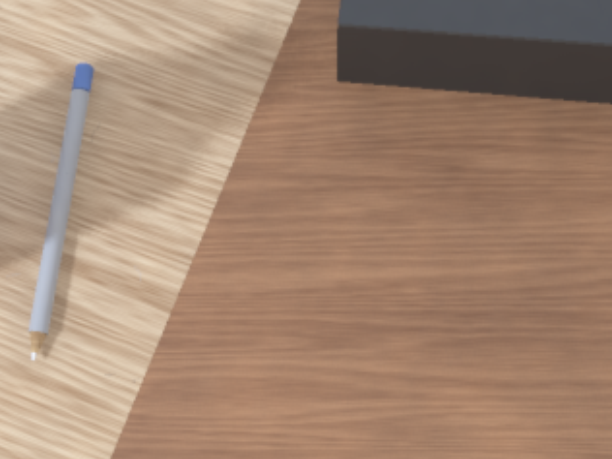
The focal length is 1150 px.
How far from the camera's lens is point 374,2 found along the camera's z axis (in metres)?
0.455

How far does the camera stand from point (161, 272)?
18.77 inches

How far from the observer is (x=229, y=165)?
0.491 m

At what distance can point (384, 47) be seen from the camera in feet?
1.530

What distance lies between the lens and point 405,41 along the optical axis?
46.0 centimetres

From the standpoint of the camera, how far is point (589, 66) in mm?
465

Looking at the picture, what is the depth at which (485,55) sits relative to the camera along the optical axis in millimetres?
464
